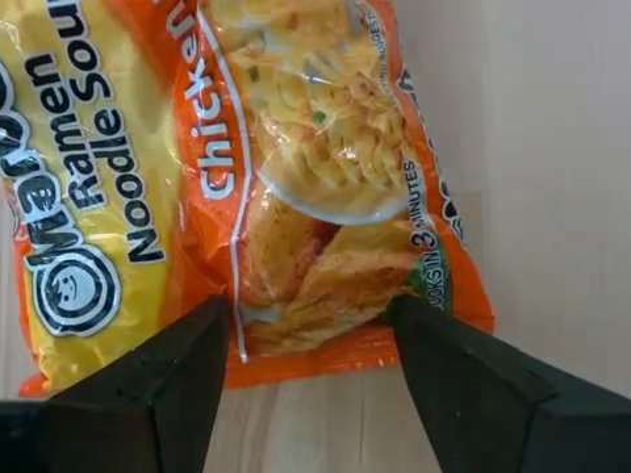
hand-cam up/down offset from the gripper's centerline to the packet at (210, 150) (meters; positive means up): +0.042
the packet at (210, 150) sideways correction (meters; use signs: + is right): -0.024
